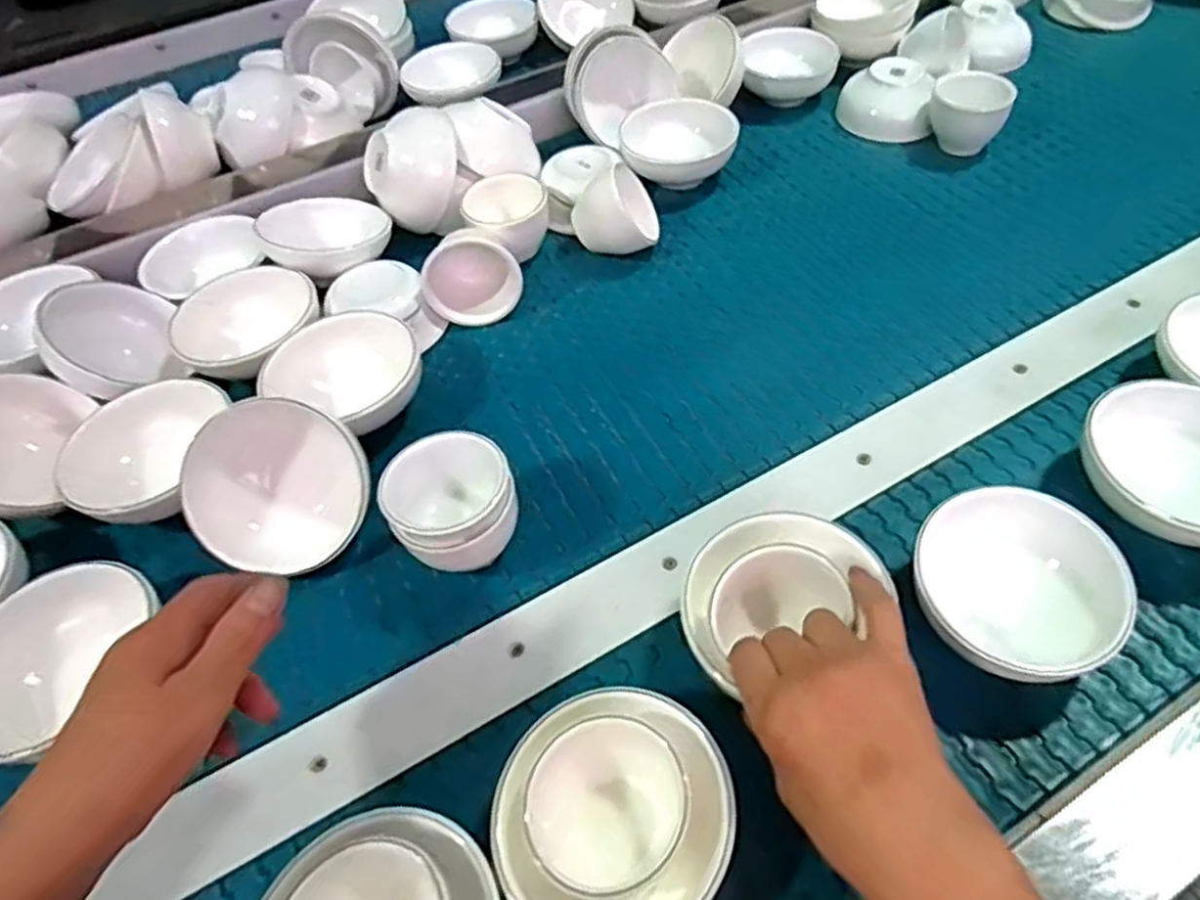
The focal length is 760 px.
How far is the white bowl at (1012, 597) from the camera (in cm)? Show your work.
Edges: (913, 584), (1136, 584)
Actual size ≈ 12.8 cm
Size in the image = 1136 - 913 = 223 px
Distance from the camera = focal length · actual size / size in the image = 760 · 12.8 / 223 = 43.6 cm
